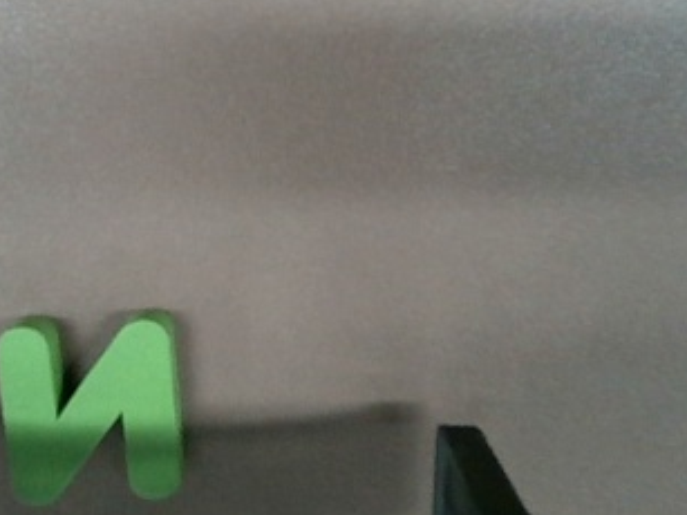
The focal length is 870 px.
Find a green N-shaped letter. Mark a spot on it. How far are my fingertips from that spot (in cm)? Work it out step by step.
Where the fingertips would meet: pixel (180, 465), depth ≈ 16.4 cm
Green N-shaped letter: pixel (52, 435), depth ≈ 14.8 cm
Forward = object depth − fingertip depth = 14.8 − 16.4 = -1.6 cm
Right of the fingertips ≈ -2.1 cm
Down from the fingertips ≈ -1.1 cm
Distance = √(forward² + right² + down²) = √((-1.6)² + (-2.1)² + (-1.1)²) = 2.9 cm
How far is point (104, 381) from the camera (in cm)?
14.7
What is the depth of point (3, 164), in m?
0.151
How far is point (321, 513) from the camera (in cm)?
15.7
